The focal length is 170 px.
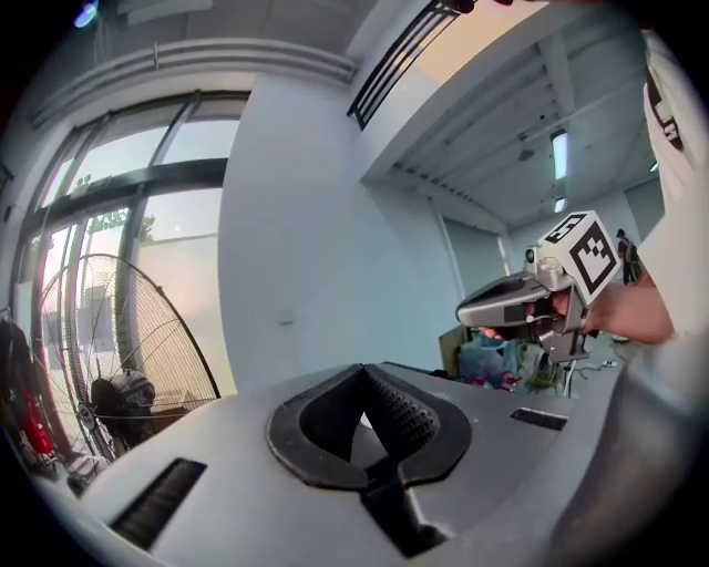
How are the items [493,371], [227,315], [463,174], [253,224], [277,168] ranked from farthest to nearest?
[463,174] > [493,371] > [277,168] > [253,224] > [227,315]

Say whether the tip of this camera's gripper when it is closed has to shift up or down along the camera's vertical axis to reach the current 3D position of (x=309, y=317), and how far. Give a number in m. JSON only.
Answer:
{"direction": "down", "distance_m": 0.164}

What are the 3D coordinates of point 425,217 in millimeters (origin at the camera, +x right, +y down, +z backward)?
(845, -824, -1947)

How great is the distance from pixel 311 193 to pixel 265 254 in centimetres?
62.7

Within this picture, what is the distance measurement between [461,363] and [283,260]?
6.646 ft

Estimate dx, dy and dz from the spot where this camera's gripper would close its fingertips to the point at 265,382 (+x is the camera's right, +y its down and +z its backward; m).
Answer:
(-0.541, 0.518, -0.696)

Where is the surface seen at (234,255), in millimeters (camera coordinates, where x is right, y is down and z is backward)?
(-743, -167, -864)

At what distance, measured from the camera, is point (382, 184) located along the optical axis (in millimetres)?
1669

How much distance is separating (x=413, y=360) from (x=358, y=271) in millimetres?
920

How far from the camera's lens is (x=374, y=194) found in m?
1.563

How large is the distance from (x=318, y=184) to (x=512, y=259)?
572.2 cm

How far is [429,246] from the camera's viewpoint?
1.834m

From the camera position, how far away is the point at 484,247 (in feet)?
10.789

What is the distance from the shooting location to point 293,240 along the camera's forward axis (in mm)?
1070

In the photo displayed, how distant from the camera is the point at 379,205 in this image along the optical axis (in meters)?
1.556

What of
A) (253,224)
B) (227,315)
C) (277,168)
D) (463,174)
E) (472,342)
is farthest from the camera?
(463,174)

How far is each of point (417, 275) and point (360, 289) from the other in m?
0.681

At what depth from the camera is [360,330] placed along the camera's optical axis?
1178 millimetres

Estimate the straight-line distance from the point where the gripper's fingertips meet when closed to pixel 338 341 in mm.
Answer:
1038

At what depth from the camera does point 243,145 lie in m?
0.980

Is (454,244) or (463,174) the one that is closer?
(463,174)

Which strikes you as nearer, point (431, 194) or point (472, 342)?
point (472, 342)

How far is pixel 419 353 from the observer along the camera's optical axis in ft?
4.652

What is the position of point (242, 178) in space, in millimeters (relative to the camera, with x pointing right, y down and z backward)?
(-839, -753, -951)

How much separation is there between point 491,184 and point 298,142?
2.968 metres

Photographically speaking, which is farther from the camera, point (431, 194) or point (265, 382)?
point (431, 194)

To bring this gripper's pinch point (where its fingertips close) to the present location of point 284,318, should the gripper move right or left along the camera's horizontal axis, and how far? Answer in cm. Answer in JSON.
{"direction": "left", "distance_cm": 45.4}
